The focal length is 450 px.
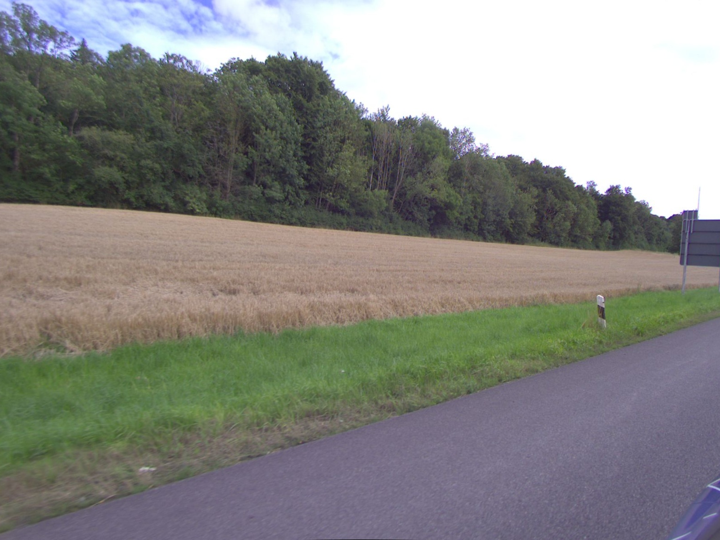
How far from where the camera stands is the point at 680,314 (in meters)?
11.8

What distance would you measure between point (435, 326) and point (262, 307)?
4259 mm

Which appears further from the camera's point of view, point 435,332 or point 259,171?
point 259,171

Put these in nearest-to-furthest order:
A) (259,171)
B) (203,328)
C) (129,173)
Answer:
(203,328)
(129,173)
(259,171)

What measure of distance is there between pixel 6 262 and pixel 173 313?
22.1ft

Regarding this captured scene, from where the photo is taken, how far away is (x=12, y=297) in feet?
29.6

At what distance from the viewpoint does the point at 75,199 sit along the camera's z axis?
160 ft

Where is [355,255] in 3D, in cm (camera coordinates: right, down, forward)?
(-27, -82, 2639)

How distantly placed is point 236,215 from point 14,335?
57.4 metres

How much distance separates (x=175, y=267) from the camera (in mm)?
14830

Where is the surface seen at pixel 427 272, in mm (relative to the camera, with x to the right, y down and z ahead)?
(3326, 97, 22049)

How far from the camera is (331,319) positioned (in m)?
10.9

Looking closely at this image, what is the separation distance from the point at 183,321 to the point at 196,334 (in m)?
0.34

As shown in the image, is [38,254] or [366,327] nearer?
[366,327]

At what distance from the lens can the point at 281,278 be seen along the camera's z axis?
1449 cm

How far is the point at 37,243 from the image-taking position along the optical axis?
15.7 m

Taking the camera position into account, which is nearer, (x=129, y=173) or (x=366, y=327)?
(x=366, y=327)

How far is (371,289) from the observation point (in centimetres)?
1525

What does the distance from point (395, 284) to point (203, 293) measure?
705 cm

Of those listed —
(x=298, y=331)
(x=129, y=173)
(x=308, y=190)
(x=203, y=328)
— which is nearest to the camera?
(x=203, y=328)

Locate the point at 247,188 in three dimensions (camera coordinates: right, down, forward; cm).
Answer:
(-1601, -1117, 6354)

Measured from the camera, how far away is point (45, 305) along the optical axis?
773cm

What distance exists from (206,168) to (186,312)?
58.9 metres
